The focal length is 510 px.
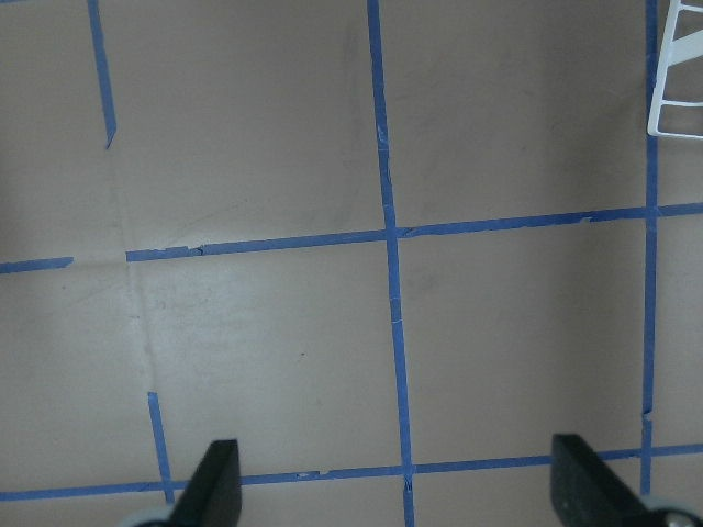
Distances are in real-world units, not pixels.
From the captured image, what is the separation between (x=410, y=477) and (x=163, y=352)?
276 mm

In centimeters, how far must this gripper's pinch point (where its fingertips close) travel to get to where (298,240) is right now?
33.3

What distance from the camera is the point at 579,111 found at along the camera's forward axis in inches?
17.76

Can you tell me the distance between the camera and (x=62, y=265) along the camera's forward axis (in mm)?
485

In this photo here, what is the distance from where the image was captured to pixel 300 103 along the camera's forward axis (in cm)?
45.5

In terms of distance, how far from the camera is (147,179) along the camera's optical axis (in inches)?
18.49

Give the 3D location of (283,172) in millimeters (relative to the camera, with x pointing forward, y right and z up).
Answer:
(466, -64, 83)

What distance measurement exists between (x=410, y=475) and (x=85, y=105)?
46.9 cm

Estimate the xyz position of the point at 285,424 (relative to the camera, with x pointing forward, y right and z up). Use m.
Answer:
(0.510, -0.068, -0.160)

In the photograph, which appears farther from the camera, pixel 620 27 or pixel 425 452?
pixel 425 452

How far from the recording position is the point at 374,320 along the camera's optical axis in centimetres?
48.9

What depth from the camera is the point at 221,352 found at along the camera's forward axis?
1.634 feet

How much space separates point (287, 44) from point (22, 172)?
27.2 cm

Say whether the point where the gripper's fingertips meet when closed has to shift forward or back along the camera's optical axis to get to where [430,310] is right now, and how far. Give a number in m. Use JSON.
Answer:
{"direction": "forward", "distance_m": 0.326}

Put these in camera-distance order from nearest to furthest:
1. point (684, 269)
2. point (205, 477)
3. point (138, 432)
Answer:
1. point (205, 477)
2. point (684, 269)
3. point (138, 432)

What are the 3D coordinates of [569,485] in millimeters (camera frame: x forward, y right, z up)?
(132, 56, -58)

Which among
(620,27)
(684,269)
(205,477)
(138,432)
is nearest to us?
(205,477)

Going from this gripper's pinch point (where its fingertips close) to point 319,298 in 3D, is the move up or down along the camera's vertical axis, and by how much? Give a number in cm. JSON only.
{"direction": "up", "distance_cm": 2.5}

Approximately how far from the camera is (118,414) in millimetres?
512

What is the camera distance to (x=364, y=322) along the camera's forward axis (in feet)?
1.606

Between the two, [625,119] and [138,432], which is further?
[138,432]

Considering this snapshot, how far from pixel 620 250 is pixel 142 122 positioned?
1.484 feet

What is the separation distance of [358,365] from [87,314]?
0.267 m

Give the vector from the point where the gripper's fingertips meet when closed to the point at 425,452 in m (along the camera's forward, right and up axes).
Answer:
(0.352, 0.060, -0.132)

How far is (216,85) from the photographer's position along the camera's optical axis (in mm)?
454

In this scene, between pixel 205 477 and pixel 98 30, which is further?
pixel 98 30

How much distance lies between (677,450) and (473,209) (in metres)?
0.320
